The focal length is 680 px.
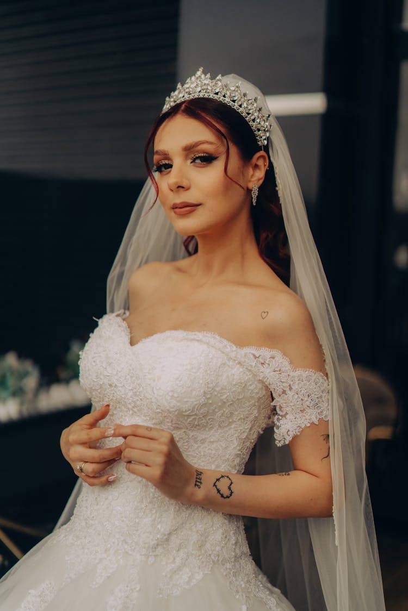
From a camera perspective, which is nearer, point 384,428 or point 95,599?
point 95,599

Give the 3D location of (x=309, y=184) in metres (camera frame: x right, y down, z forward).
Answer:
(0.59, -0.68, 3.83)

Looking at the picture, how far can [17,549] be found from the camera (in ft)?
7.18

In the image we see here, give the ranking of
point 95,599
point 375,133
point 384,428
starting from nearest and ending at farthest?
point 95,599 → point 384,428 → point 375,133

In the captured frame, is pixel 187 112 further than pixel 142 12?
No

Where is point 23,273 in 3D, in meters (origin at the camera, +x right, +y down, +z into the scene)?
(-1.31, -0.23, 4.94)

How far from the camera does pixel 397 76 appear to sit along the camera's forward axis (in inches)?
177

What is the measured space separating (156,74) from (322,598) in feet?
12.5

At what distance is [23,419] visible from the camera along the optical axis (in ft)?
13.1

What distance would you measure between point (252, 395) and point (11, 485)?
2.60 metres

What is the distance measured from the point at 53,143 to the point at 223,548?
3.95m

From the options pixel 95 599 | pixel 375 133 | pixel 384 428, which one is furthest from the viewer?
pixel 375 133

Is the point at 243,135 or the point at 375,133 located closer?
the point at 243,135

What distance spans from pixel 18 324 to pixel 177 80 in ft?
6.76

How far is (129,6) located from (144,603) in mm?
4177

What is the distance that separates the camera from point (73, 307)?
5102 millimetres

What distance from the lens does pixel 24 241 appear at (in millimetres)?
4934

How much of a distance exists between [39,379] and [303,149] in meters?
2.20

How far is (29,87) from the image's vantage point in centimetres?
496

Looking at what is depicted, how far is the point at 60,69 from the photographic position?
194 inches

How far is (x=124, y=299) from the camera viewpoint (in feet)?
7.34

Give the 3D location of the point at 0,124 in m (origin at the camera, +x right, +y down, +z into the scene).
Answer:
(-1.48, -1.32, 4.97)

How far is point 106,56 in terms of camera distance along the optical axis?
4.86 metres
